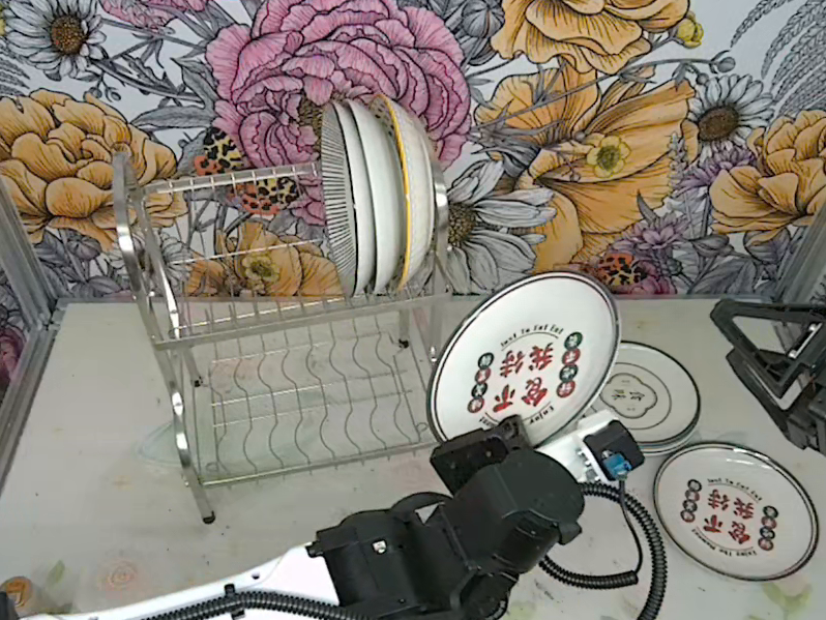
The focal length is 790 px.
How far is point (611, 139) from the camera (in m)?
1.06
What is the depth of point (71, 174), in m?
1.09
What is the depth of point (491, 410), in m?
0.71
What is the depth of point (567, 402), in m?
0.66
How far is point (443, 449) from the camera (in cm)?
60.2
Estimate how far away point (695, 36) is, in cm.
95.9
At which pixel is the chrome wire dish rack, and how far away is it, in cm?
(218, 194), 112.6 cm
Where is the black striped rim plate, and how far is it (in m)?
(344, 165), 0.723 m
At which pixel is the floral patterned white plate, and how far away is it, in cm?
(721, 502), 100.8 cm
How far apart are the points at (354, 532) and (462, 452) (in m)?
0.13
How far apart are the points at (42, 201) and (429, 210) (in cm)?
65.0
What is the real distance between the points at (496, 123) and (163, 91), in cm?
43.5
